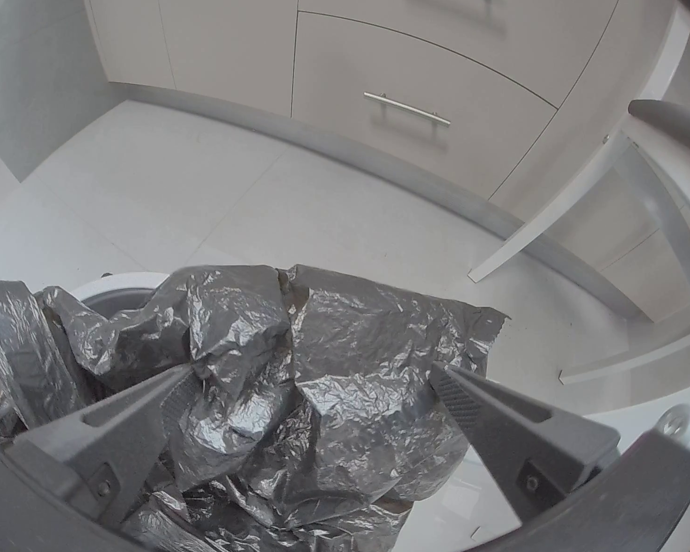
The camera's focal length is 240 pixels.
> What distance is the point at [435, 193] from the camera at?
55 centimeters from the camera.
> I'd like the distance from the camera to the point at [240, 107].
51 centimeters.
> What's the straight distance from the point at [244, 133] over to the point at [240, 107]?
The distance is about 7 centimeters.
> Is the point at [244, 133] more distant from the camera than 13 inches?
Yes.
